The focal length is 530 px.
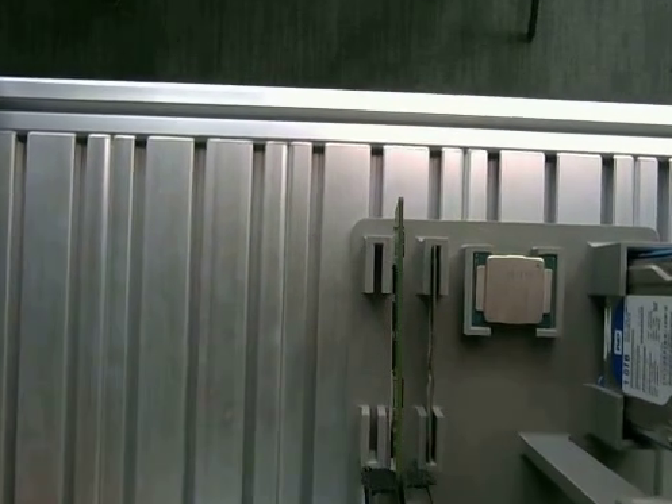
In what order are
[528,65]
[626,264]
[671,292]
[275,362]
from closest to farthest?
[671,292] < [626,264] < [275,362] < [528,65]

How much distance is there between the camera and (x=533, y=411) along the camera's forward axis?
0.341 meters

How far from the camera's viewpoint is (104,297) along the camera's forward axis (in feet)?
1.194

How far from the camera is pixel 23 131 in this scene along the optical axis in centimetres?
37.4

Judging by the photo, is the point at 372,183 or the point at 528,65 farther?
the point at 528,65

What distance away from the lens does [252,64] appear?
4.039ft

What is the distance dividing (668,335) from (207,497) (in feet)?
0.983

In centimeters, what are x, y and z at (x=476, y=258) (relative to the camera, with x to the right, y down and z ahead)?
(9.1, 0.4, 33.9)

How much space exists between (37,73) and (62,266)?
107.5cm

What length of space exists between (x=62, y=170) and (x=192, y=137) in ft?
0.293

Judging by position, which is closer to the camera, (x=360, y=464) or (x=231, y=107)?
(x=360, y=464)

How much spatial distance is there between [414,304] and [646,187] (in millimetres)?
182

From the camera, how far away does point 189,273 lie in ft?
1.193

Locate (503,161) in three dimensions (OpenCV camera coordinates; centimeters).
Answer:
(11.5, -6.2, 36.2)

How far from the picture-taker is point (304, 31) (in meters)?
1.239

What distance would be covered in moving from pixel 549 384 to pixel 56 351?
330mm

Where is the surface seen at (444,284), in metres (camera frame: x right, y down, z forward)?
(0.067, 0.020, 0.326)

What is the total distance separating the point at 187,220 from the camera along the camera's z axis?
0.366m

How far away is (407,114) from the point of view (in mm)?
368

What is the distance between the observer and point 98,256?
0.366 meters

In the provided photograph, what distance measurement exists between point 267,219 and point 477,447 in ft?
0.680

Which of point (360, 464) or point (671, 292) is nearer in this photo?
point (671, 292)

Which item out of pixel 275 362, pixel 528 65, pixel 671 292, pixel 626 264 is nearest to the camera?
pixel 671 292
